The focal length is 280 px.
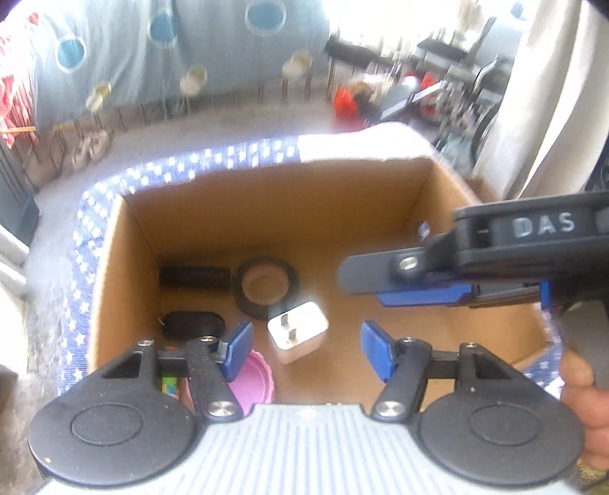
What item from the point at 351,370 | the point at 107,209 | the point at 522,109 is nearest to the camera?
the point at 351,370

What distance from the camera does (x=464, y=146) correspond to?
1.190 m

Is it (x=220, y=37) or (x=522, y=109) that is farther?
(x=220, y=37)

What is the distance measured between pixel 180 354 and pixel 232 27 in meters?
1.683

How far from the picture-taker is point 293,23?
1191 mm

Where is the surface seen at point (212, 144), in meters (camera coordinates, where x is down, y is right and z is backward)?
(-0.588, -0.490, -1.326)

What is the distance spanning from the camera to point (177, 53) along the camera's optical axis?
113.1 centimetres

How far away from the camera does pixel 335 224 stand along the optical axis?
1.098 ft

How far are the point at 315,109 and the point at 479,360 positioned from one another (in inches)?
72.33

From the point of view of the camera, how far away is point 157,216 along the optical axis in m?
0.251

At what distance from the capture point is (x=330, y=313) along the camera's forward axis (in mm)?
279

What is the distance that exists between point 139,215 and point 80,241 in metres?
0.181

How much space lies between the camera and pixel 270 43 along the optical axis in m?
1.263

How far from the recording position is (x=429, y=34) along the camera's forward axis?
1.105m

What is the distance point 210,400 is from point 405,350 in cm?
6.6

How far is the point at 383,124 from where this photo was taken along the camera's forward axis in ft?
1.814

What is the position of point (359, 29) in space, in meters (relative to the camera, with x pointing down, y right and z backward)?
(-1.443, 0.331, -1.328)

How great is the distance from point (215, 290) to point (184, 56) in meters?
1.561

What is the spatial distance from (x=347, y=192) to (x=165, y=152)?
1339mm

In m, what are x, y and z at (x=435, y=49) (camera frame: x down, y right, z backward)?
(-1.189, 0.729, -1.160)

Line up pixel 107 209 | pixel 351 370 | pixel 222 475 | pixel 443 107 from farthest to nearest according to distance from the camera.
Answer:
pixel 443 107, pixel 107 209, pixel 351 370, pixel 222 475

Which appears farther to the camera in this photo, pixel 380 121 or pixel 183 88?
pixel 183 88

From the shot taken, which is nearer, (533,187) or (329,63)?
(533,187)
